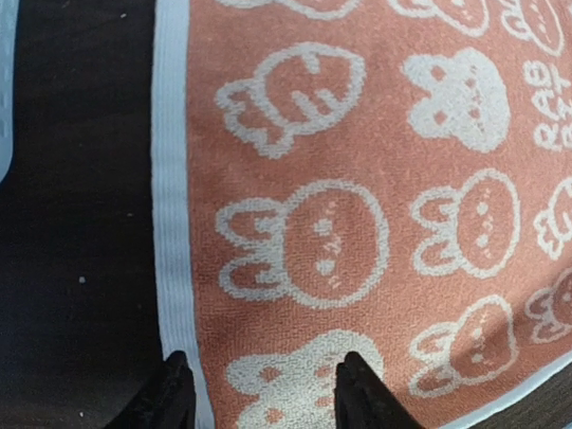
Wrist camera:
TCP to the pinkish-beige printed towel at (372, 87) along tool axis ... 0.078 meters.
lateral move to align with the pinkish-beige printed towel ... Right 0.044 meters.
Cam view up-or-down from the tool axis for the pinkish-beige printed towel ... Up.
